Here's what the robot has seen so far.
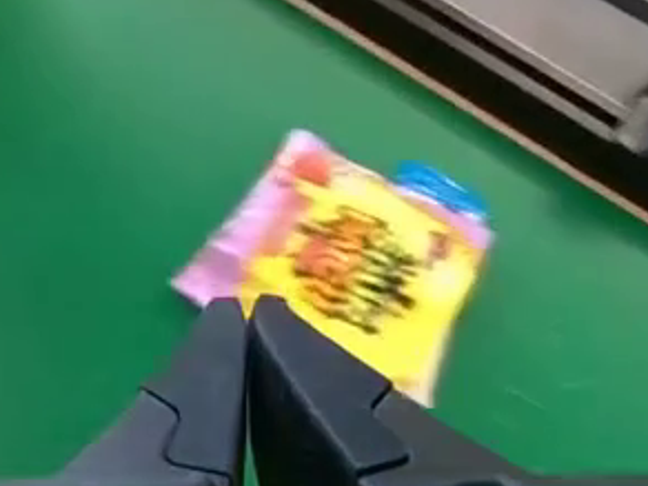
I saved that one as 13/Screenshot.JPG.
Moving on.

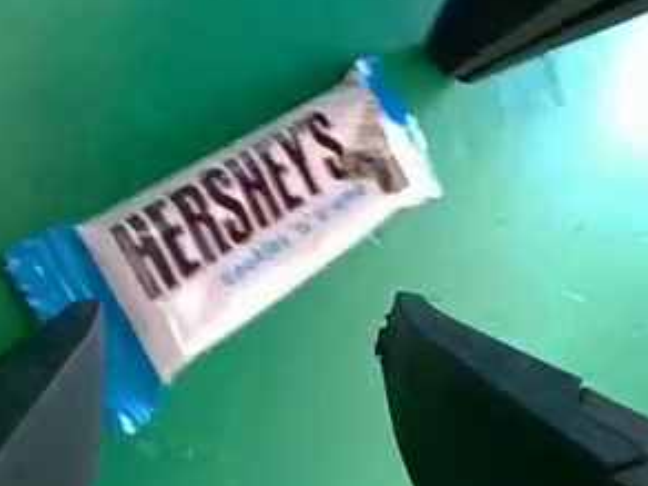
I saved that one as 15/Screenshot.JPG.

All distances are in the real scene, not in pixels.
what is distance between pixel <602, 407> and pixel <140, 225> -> Roughly 0.071 m.
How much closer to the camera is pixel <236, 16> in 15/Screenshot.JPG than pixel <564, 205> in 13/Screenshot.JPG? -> 0.147 m.
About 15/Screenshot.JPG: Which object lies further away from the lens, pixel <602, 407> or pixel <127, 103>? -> Pixel <127, 103>.
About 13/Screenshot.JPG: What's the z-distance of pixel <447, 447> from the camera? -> Roughly 0.066 m.
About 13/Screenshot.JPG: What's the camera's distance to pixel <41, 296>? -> Roughly 0.220 m.
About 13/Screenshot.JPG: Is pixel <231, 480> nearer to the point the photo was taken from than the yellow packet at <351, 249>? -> Yes.
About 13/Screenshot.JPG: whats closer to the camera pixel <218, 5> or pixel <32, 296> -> Pixel <32, 296>.
